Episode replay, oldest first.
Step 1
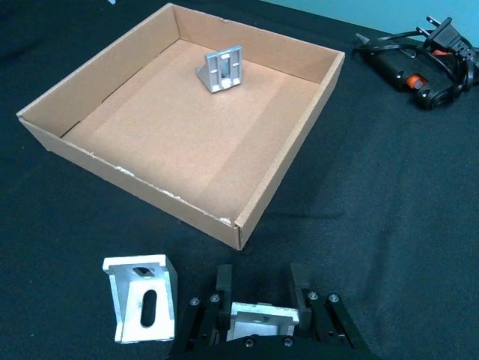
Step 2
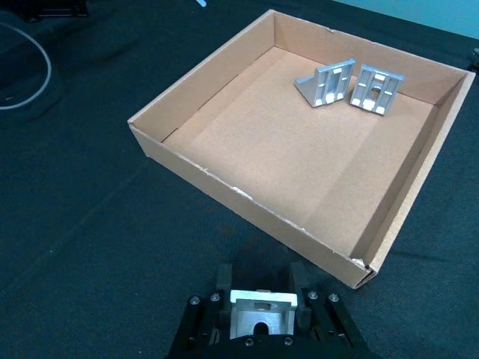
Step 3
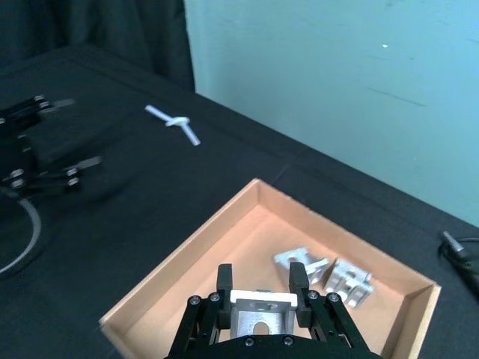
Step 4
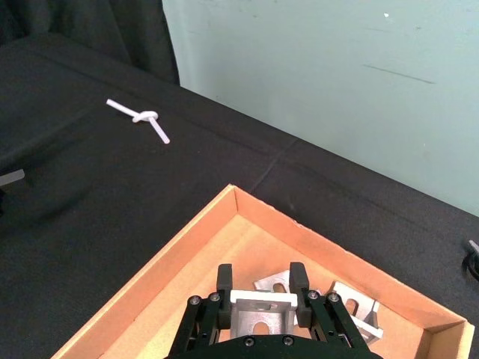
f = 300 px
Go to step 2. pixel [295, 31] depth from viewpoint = 12.2 inches
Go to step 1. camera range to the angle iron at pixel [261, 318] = 5.6 inches
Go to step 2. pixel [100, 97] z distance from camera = 12.1 inches
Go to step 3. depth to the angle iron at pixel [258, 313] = 5.9 inches
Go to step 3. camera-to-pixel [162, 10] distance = 26.8 inches
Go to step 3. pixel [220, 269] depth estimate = 6.1 inches
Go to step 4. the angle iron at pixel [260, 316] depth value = 5.8 inches
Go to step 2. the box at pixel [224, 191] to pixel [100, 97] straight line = 7.7 inches
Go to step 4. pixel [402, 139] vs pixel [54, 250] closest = Pixel [54, 250]
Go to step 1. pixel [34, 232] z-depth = 8.6 inches
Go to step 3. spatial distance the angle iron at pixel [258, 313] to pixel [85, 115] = 18.0 inches
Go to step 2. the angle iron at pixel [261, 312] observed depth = 6.2 inches
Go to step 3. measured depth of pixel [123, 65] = 23.3 inches
